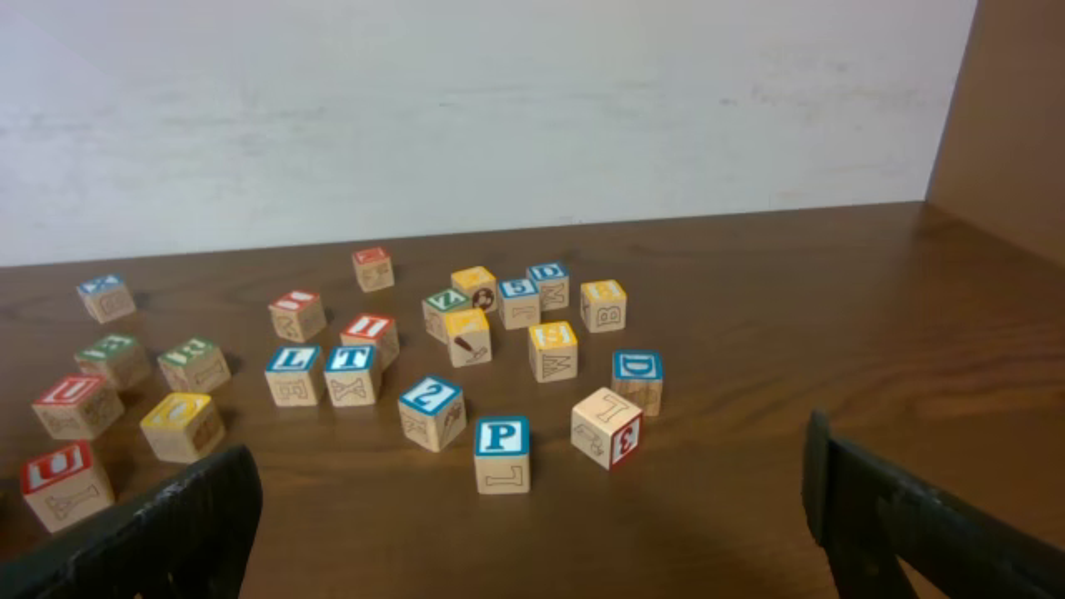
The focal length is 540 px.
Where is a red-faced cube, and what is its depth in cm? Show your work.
Location: (79, 408)
Endpoints: (60, 383), (99, 433)
Apparent span = √((99 - 60)² + (433 - 383)²) = 63 px
Physical span ≈ 4.2 cm
Distance = focal length · physical span / apparent span = 540 · 4.2 / 63 = 36.0 cm
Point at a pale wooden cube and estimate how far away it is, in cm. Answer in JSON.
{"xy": [183, 426], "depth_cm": 31.5}
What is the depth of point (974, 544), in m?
0.06
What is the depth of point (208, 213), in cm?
58.0
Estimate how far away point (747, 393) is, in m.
0.37
